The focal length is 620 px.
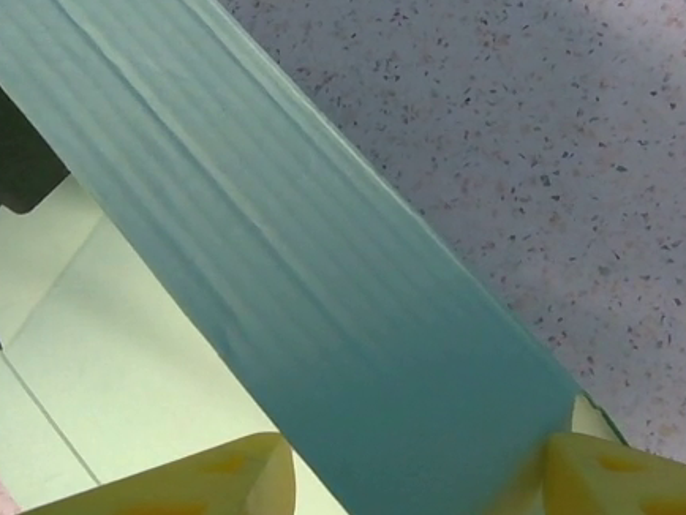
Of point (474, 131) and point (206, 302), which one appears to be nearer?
point (206, 302)

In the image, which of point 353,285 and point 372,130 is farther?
point 372,130

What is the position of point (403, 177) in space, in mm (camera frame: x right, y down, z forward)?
(24, -32, 244)

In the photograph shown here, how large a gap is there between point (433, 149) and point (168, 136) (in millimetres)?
155

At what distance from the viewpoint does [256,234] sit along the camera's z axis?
98 mm

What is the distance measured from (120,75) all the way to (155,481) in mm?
66

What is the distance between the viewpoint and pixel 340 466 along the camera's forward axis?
88 millimetres

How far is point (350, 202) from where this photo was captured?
10.0 centimetres

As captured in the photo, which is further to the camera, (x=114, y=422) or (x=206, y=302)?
(x=114, y=422)

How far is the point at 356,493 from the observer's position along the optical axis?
8.7 cm

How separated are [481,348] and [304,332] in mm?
27

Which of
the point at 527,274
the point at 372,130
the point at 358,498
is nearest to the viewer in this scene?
the point at 358,498

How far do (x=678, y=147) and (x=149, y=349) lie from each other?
0.725 feet

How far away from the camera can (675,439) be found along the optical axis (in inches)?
8.10

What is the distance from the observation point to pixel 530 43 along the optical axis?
9.34 inches

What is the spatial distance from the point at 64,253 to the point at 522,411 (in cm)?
23.3

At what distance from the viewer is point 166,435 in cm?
25.4

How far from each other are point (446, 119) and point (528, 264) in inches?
2.61

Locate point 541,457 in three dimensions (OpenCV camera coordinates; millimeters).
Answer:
(29, 29, 90)

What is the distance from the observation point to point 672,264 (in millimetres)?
213

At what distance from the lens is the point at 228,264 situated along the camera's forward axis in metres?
0.097

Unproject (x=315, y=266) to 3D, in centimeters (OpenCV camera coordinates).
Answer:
(-0.4, 0.1, 9.7)

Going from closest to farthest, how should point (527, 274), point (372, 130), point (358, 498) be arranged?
point (358, 498), point (527, 274), point (372, 130)
